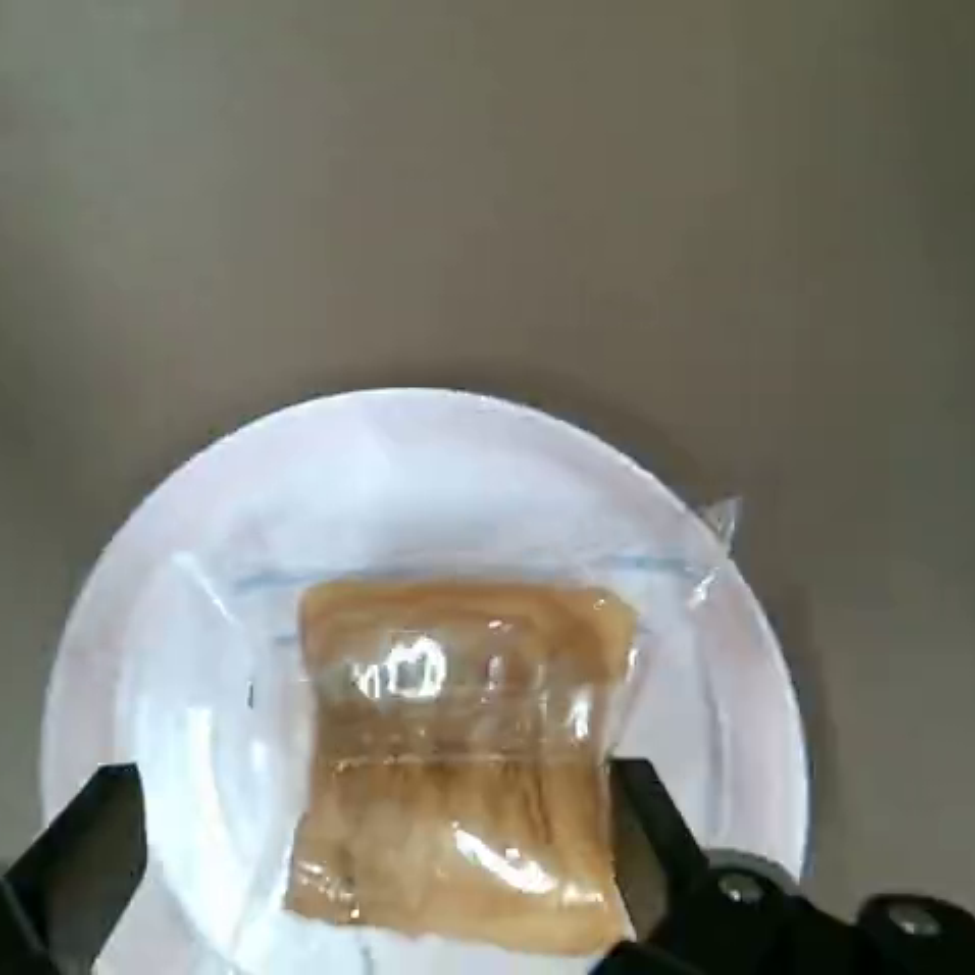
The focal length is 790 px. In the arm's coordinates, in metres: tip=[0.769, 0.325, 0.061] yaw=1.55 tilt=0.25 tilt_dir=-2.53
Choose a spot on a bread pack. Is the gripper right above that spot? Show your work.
Bread pack: pixel (455, 761)
Spot straight below the gripper: (401, 743)
Offset right in the image ≈ 0.012 m
Offset up in the image ≈ -0.004 m
Image right, in the arm's axes = (cos(yaw), sin(yaw)) = (cos(1.55), sin(1.55)) = (0.021, 1.000)
Image up, in the arm's axes = (-sin(yaw), cos(yaw)) = (-1.000, 0.021)
Move = offset right · image right + offset up · image up = 0.012 · (0.021, 1.000) + (-0.004) · (-1.000, 0.021) = (0.004, 0.012) m
Target = tip + move = (0.769, 0.325) + (0.004, 0.012) = (0.773, 0.337) m
Length of the move = √(0.004² + 0.012²) = 0.013 m
Lined up (within 0.02 m)? 0.013 < 0.02, so yes
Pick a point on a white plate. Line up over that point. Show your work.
White plate: pixel (160, 586)
Spot straight below the gripper: (401, 743)
Offset right in the image ≈ -0.073 m
Offset up in the image ≈ 0.032 m
Image right, in the arm's axes = (cos(yaw), sin(yaw)) = (cos(1.55), sin(1.55)) = (0.021, 1.000)
Image up, in the arm's axes = (-sin(yaw), cos(yaw)) = (-1.000, 0.021)
Move = offset right · image right + offset up · image up = -0.073 · (0.021, 1.000) + 0.032 · (-1.000, 0.021) = (-0.034, -0.072) m
Target = tip + move = (0.769, 0.325) + (-0.034, -0.072) = (0.735, 0.253) m
Length of the move = √((-0.034)² + (-0.072)²) = 0.080 m
Lined up to begin with (within 0.02 m)? 0.080 ≥ 0.02, so no
